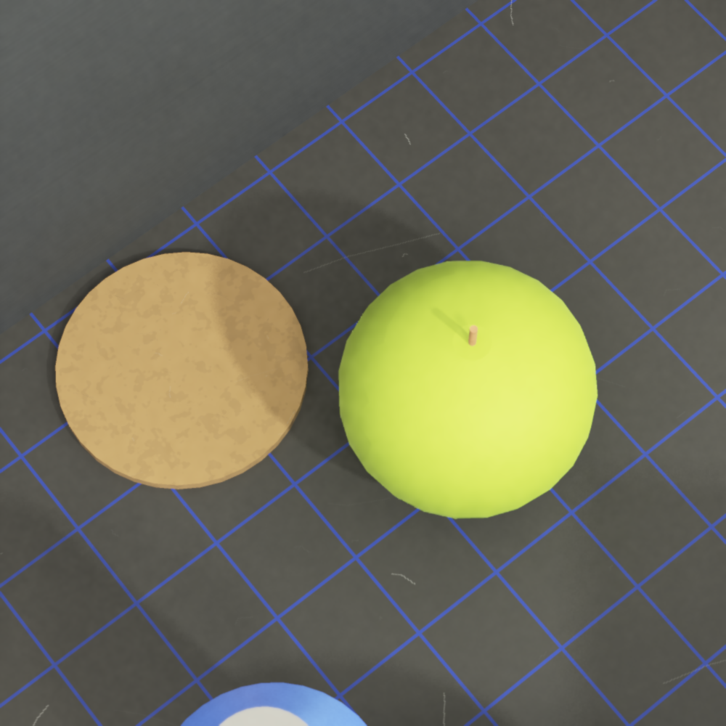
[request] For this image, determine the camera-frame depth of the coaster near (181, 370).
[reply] 0.686 meters
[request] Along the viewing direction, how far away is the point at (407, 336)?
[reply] 0.615 meters
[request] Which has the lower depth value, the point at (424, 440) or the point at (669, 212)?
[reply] the point at (424, 440)
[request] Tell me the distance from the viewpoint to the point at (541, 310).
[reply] 0.622 meters
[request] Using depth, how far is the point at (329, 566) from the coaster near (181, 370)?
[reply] 0.085 meters
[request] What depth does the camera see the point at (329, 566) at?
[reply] 0.663 meters
